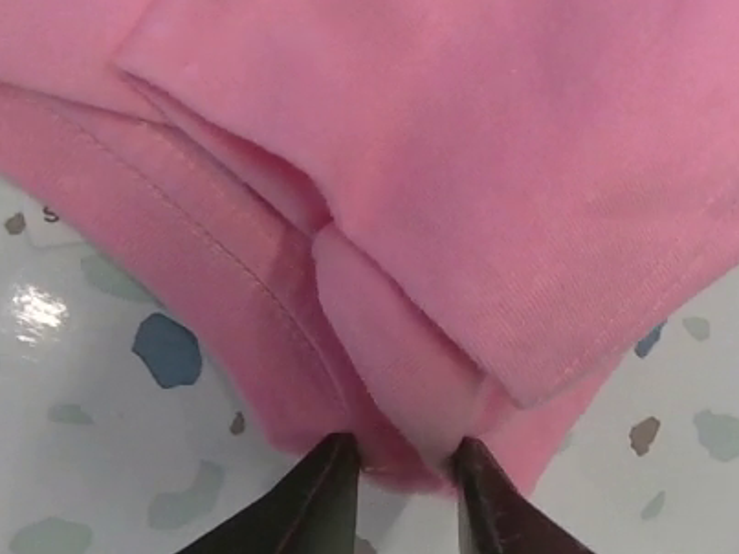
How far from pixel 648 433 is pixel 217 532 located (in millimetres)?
114

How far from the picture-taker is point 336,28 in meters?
0.13

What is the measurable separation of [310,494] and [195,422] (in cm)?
5.0

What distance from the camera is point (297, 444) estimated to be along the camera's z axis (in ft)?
0.49

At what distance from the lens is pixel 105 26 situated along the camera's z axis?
12.4 cm

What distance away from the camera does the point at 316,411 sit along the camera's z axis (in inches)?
5.86

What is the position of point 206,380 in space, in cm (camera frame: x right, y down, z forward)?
(-3.3, 2.1, 14.7)

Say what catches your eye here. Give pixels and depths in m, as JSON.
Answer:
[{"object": "pink shirt", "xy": [580, 109], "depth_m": 0.120}]

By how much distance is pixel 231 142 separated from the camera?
5.15 inches

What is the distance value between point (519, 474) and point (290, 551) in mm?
87

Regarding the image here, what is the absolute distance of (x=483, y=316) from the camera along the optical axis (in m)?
0.12

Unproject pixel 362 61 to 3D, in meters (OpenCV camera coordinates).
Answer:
(-0.001, -0.037, 0.128)

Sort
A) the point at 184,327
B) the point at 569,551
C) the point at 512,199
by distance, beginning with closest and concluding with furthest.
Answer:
the point at 569,551
the point at 512,199
the point at 184,327

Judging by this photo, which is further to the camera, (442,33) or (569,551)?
(442,33)

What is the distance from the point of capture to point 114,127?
13.0 centimetres

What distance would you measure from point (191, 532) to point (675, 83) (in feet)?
0.43

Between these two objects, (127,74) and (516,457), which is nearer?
(127,74)

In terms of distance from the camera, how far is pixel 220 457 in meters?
0.15
